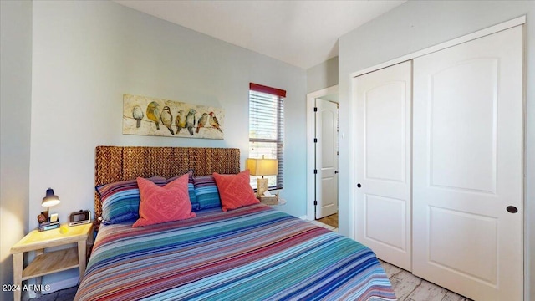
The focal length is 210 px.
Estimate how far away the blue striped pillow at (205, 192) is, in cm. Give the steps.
Edges: (204, 175), (209, 209)
Real span ≈ 35.6 cm
Apparent span = √((209 - 204)² + (209 - 175)²) = 34 px
Distance from the camera = focal length × real span / apparent span = 210 × 35.6 / 34 = 219.9 cm
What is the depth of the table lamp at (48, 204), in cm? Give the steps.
Edges: (51, 187), (46, 221)
Real span ≈ 28.5 cm
Apparent span = √((51 - 46)² + (221 - 187)²) = 34 px
Distance from the camera = focal length × real span / apparent span = 210 × 28.5 / 34 = 176.0 cm
